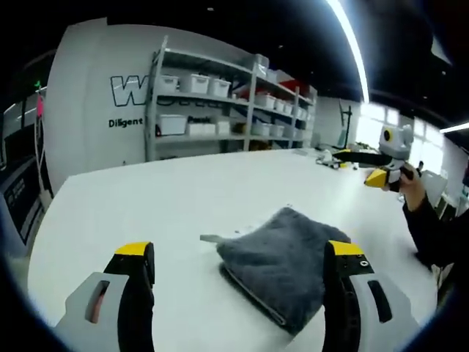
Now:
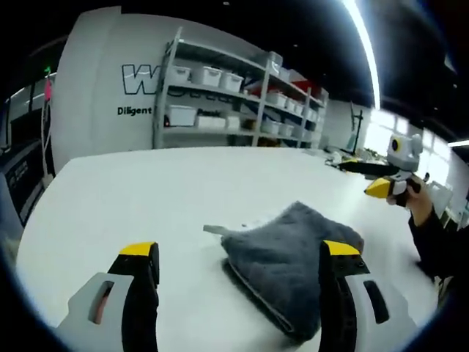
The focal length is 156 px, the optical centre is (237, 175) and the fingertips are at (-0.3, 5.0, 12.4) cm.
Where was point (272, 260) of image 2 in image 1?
[261, 262]
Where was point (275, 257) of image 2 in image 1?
[263, 260]
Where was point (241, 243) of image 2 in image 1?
[233, 249]
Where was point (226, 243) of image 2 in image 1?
[220, 250]
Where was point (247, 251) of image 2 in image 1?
[239, 255]
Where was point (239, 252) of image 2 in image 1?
[233, 257]
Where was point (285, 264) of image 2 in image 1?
[273, 265]
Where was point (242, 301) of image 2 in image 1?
[238, 301]
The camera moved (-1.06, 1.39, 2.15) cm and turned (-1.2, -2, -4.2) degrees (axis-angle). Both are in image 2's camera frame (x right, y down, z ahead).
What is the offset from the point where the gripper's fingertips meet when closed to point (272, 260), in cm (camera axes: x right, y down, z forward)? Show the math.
In image 1: (261, 262)
Lens distortion: too large to triangulate
Depth by eye: about 15.9 cm
Right of the camera: about 4.1 cm
Down from the camera: about 9.8 cm
From the fingertips = (right, down, depth) - fingertips = (4.1, 9.8, 15.9) - (-0.3, 5.0, 12.4) = (4.4, 4.8, 3.5) cm
Between the fingers? no
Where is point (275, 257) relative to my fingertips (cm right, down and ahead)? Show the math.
In image 1: (263, 260)
Lens distortion: too large to triangulate
Depth by eye: about 16.0 cm
Right of the camera: about 4.4 cm
Down from the camera: about 9.6 cm
From the fingertips = (right, down, depth) - fingertips = (4.4, 9.6, 16.0) - (-0.3, 5.0, 12.4) = (4.7, 4.6, 3.6) cm
Between the fingers? no
